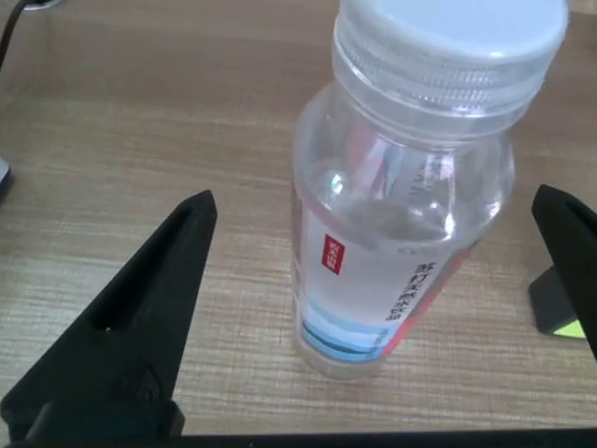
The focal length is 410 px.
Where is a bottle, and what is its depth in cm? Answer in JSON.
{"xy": [404, 156], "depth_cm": 8.4}
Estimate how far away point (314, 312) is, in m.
0.151
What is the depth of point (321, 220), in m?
0.099
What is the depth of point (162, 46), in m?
0.358
